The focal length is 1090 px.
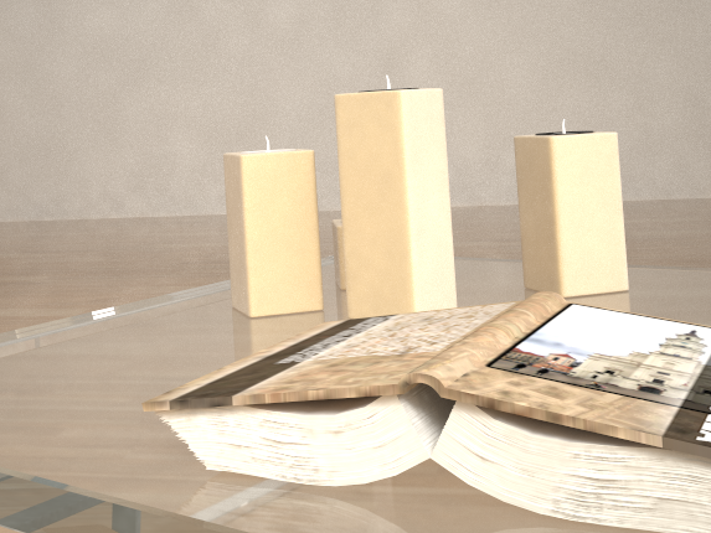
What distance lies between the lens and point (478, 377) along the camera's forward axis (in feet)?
1.62

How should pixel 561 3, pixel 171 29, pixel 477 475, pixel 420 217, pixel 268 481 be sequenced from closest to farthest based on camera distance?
pixel 477 475
pixel 268 481
pixel 420 217
pixel 561 3
pixel 171 29

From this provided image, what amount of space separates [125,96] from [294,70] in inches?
30.2

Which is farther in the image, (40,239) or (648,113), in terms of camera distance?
(648,113)

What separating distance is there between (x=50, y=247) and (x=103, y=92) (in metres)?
1.15

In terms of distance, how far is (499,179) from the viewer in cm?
444

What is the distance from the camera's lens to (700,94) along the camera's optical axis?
14.0ft

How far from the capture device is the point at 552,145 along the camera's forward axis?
3.08 feet

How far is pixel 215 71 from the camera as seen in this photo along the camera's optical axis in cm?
457

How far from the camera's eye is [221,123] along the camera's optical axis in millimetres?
4598

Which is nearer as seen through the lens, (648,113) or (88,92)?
(648,113)

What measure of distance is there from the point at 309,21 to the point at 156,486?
4100mm

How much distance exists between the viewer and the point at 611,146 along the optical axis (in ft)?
3.14

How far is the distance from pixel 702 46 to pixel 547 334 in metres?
3.96

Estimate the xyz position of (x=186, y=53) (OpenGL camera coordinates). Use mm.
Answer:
(-723, 906, -4575)

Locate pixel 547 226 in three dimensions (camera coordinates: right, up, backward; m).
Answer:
(0.16, 0.04, -0.96)

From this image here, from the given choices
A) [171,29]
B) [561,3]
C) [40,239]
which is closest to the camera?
[40,239]

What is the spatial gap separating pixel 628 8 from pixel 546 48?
35 centimetres

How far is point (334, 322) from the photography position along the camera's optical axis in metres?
0.71

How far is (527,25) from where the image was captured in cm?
433

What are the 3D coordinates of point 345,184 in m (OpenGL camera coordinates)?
(-0.01, 0.07, -0.88)

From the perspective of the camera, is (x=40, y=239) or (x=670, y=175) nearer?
(x=40, y=239)

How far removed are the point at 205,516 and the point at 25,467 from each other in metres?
0.12
